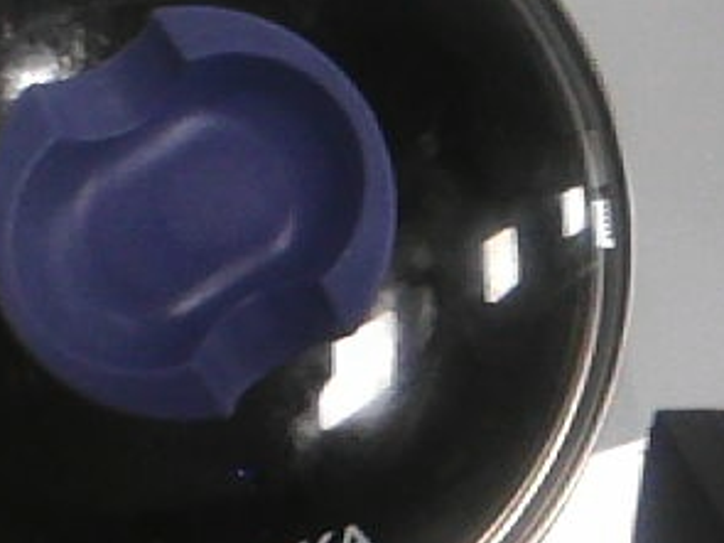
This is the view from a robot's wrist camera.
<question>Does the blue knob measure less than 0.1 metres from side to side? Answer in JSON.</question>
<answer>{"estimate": true}</answer>
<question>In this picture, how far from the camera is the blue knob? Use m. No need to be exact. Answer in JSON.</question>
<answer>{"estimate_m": 0.18}</answer>
